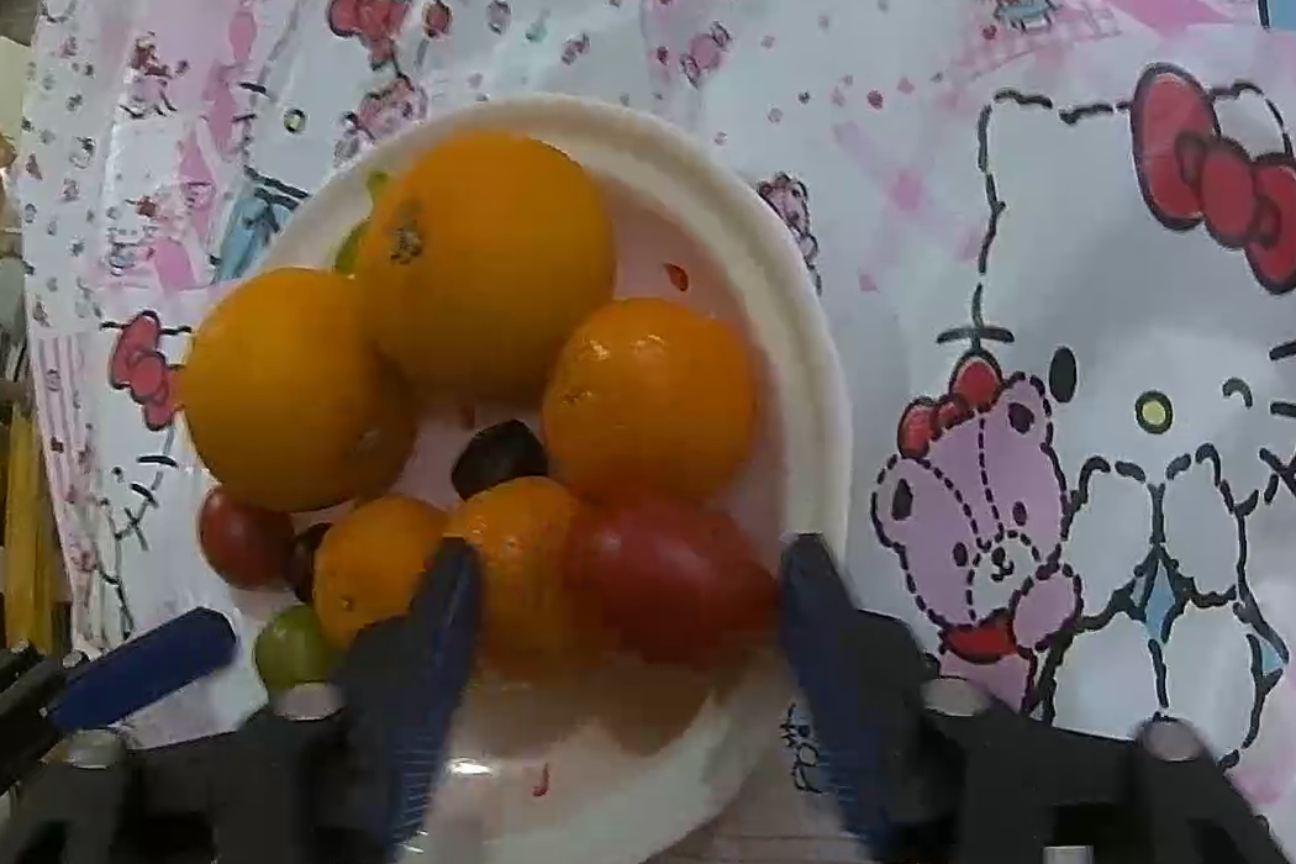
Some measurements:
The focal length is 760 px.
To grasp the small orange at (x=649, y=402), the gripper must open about 4 cm.
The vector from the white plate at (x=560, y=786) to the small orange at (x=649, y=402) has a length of 9 cm.
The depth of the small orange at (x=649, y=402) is 14 cm.
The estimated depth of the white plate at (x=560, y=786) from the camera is 15 cm.
